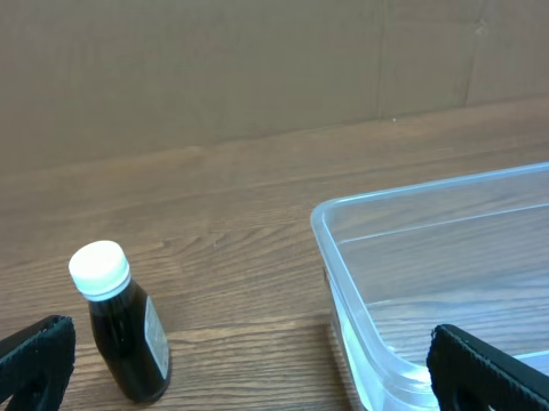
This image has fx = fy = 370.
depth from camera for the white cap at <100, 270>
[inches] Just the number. 7.6
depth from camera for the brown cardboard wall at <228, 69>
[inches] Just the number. 21.5
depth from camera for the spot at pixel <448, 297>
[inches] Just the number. 11.8
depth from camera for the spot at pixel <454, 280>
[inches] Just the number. 12.3
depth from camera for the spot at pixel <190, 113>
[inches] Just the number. 22.7
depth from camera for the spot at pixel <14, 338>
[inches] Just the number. 2.9
